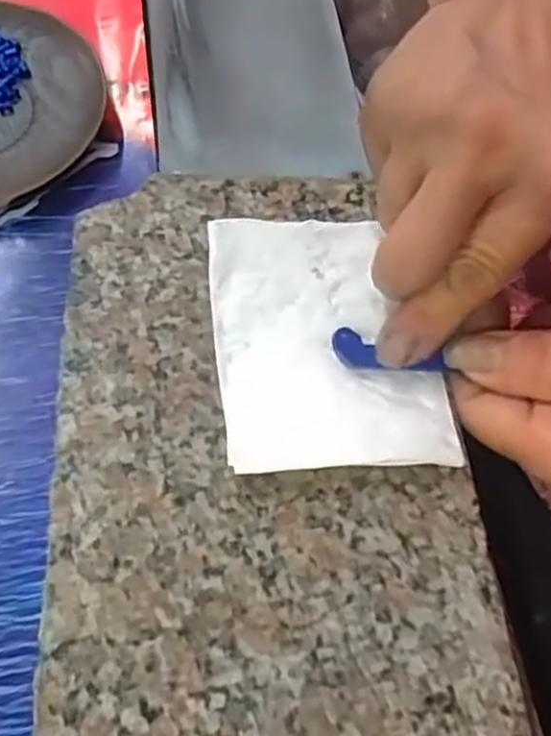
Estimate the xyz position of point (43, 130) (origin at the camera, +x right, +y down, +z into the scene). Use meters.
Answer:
(-0.101, -0.104, 0.290)

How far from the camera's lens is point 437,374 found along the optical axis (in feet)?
0.837

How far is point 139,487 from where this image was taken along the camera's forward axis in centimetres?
22.6

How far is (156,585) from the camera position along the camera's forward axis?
21.7cm

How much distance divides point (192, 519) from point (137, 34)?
0.759ft

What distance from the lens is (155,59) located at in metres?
0.316

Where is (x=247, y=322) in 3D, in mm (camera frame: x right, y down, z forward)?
(-11, -18, 250)

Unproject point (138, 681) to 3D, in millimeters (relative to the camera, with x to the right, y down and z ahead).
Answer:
(-39, 83, 207)

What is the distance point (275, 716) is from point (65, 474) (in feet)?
0.290

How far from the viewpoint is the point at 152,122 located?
30.6cm

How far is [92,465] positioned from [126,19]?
22.6 centimetres

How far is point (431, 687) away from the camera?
0.221m

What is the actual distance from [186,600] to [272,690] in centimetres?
3.2

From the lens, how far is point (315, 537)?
0.230 meters

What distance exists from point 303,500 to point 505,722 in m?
0.077

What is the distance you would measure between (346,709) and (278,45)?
10.98 inches

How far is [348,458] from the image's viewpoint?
0.231 metres

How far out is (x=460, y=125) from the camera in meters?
0.210
